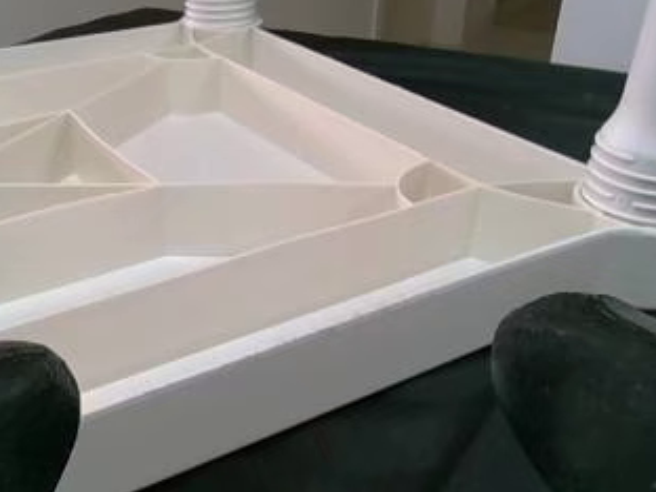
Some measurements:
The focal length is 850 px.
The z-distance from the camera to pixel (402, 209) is 289 mm.
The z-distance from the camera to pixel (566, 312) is 96 mm.
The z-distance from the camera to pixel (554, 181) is 318 mm.
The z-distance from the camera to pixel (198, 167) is 389 mm.
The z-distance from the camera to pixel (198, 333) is 242 mm.
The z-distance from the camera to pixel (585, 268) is 289 mm.
